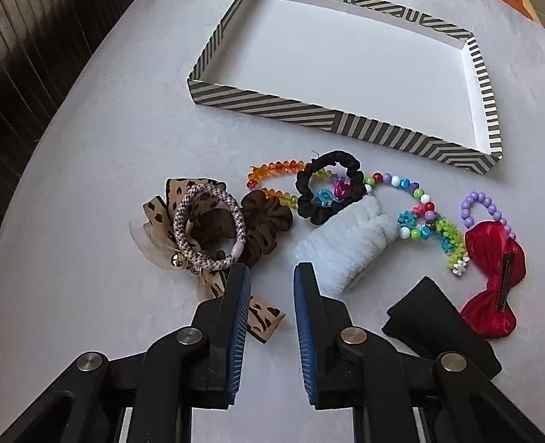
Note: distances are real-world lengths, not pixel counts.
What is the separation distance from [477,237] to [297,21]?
0.344 metres

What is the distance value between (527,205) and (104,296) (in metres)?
0.429

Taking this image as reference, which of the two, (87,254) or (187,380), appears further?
(87,254)

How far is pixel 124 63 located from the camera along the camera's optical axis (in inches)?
13.31

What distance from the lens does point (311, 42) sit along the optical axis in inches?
14.40

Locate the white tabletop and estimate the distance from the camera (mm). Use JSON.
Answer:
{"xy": [102, 268], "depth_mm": 241}

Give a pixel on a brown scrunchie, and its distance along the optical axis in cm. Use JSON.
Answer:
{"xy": [267, 223], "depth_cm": 24.5}

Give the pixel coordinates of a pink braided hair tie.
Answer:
[187, 223]

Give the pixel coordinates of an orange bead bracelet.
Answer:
(273, 172)

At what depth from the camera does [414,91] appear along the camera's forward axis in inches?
13.40

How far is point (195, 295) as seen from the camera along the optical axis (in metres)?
0.238

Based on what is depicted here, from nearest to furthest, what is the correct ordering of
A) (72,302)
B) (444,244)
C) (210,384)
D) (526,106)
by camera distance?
1. (210,384)
2. (72,302)
3. (444,244)
4. (526,106)

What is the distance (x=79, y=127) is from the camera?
29.6 cm

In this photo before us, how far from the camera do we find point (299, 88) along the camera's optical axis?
0.329 m

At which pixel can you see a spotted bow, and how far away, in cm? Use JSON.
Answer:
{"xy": [161, 218], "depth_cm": 23.1}

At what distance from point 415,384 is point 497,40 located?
573 millimetres

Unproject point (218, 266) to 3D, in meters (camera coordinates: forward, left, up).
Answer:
(0.219, 0.036, -0.031)

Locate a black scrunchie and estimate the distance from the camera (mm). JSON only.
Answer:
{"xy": [328, 178], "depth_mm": 280}

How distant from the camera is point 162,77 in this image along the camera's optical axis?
1.083 feet

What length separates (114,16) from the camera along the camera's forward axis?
0.492m

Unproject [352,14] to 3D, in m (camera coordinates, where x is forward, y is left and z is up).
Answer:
(0.384, -0.115, 0.288)

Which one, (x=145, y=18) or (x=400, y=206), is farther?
(x=145, y=18)

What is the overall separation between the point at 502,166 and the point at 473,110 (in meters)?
0.079
